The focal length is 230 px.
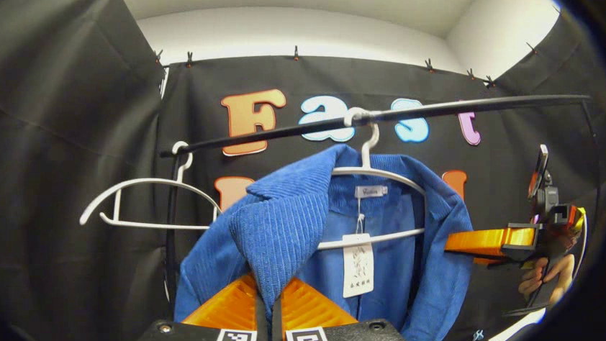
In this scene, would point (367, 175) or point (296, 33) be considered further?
point (296, 33)

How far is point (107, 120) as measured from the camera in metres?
0.535

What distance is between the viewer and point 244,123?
0.919 metres

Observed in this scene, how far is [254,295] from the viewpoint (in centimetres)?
10.7

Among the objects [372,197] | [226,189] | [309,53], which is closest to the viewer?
[372,197]

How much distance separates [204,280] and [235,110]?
89.5 centimetres

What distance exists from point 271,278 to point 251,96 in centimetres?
97.0

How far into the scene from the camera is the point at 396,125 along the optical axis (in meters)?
0.921

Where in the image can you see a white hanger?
(378, 172)

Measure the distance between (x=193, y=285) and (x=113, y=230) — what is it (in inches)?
26.44

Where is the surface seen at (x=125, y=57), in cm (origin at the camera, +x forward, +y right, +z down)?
(56.7, -64.8, -47.9)

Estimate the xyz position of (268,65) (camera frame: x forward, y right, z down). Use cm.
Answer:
(101.3, -15.4, -58.3)

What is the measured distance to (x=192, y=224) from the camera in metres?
0.840

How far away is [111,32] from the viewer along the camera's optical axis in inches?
16.73

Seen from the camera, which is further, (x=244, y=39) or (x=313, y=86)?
(x=244, y=39)

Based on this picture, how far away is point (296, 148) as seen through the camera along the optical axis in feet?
2.931

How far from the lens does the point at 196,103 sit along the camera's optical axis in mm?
945

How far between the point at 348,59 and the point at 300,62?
25.9 centimetres
